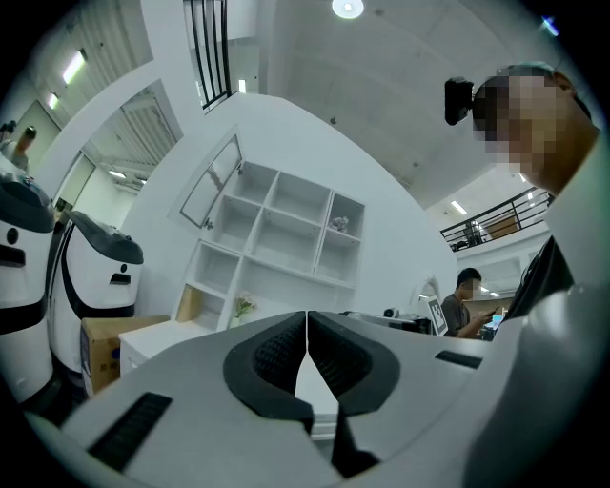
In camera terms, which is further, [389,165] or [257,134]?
[389,165]

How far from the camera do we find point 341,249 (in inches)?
44.80

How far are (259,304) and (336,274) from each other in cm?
60.6

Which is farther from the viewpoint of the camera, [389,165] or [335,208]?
[389,165]

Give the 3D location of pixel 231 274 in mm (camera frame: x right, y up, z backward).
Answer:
(-521, -222, -935)

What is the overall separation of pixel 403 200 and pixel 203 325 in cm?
225.2

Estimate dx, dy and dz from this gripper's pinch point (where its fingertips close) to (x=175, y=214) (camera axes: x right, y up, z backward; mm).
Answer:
(-567, 178, -382)

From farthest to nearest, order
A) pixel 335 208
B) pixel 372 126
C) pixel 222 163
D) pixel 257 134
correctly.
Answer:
pixel 372 126, pixel 257 134, pixel 335 208, pixel 222 163

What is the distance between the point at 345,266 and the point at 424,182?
525.9 cm

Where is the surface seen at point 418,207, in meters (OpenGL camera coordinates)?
(1.487, 0.475, -1.563)

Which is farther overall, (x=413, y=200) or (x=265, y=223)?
(x=413, y=200)

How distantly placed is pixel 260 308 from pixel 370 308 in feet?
2.817

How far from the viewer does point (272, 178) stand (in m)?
1.053

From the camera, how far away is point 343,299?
949mm

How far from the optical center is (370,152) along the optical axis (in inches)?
157.93

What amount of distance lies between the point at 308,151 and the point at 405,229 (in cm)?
136.8

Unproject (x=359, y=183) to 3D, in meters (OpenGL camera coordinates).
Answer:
(0.586, 0.646, -1.420)

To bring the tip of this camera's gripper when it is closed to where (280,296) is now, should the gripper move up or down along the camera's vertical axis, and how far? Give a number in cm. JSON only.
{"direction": "down", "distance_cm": 32.4}

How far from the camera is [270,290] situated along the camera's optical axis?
969mm

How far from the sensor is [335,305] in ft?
3.385

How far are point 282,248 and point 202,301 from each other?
0.667 metres

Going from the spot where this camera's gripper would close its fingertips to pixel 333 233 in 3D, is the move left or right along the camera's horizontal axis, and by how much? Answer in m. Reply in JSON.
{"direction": "right", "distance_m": 0.178}

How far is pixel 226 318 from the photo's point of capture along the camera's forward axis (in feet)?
2.273

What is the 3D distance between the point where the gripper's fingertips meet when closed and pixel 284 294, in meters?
0.937

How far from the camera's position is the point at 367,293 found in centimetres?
109.5

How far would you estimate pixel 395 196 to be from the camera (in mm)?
1497

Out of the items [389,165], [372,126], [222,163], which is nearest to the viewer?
[222,163]
